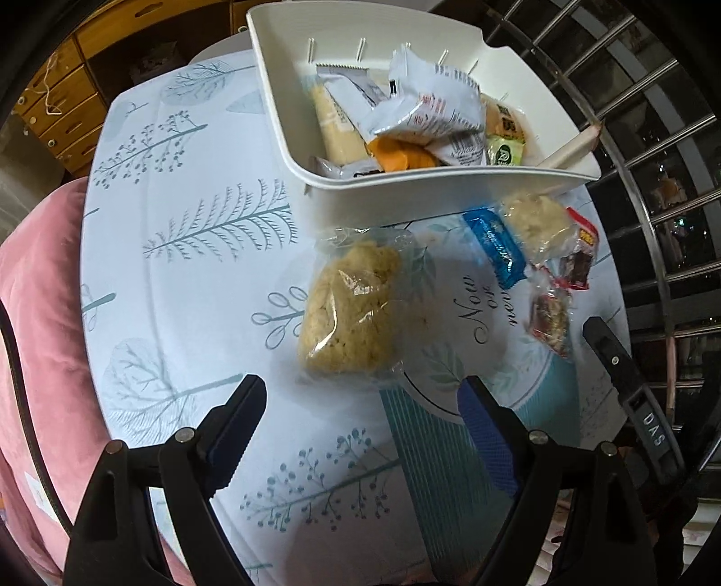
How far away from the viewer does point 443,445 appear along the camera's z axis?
0.19m

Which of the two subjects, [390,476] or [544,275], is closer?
[390,476]

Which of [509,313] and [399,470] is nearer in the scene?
[399,470]

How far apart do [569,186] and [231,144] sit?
313 mm

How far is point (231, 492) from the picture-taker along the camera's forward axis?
15.3 centimetres

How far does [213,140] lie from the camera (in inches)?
7.40

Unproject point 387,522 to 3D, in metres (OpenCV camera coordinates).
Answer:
(0.024, 0.175, 0.172)

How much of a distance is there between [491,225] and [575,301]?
6.06 inches

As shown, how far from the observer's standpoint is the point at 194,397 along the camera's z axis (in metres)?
0.16

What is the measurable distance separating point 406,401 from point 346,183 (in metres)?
0.15

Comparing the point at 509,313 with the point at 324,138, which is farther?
the point at 509,313

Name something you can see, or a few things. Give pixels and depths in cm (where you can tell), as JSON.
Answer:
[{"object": "white tree-print cloth", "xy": [189, 253], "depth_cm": 17.2}, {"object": "pink cushion", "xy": [41, 316]}, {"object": "white bin", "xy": [451, 192], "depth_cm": 15.4}, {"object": "blue packet", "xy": [496, 246], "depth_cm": 21.2}, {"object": "clear-wrapped yellow rice cake", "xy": [352, 311]}, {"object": "pale puffed snack bag", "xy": [536, 217], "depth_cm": 19.3}]

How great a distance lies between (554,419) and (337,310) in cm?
25.9

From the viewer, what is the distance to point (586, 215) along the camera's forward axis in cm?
28.5

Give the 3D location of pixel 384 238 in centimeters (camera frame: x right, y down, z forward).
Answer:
(1.9, -4.6, 19.0)

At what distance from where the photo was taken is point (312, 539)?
0.519 feet

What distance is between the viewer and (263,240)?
7.32 inches

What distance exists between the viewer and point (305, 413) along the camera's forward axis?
6.87 inches
